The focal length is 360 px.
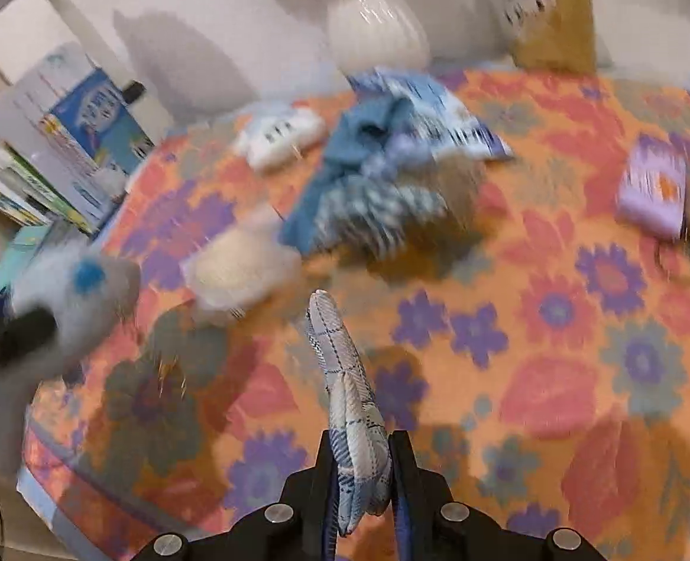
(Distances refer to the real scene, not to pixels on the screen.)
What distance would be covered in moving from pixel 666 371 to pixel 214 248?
0.795ft

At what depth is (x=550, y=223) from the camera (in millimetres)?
181

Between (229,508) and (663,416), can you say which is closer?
(663,416)

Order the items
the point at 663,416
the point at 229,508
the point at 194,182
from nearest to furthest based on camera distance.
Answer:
1. the point at 663,416
2. the point at 229,508
3. the point at 194,182

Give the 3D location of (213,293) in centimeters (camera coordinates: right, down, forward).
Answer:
(-7.2, 0.5, 19.1)

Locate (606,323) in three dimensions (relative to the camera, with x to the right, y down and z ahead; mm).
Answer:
(120, 15, 137)

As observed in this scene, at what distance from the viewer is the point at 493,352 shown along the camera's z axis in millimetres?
150

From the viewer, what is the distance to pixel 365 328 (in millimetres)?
182

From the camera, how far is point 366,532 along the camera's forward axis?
0.121 m

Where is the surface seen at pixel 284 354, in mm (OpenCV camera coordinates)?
(-33, 39, 191)

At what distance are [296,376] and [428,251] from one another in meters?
0.097

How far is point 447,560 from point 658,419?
0.118m

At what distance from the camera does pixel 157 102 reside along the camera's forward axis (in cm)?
46.2

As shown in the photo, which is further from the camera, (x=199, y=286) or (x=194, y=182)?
(x=194, y=182)

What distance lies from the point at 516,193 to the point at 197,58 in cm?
49.3

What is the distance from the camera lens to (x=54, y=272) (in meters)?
0.116

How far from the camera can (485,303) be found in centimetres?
16.6

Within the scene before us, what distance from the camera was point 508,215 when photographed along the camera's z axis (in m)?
0.195

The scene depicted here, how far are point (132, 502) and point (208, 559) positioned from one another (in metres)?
0.168

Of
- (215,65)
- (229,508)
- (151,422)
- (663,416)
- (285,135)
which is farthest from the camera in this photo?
(215,65)

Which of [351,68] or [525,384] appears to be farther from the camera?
[351,68]

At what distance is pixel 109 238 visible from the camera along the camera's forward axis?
0.402 m

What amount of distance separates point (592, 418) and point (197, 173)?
1.413ft
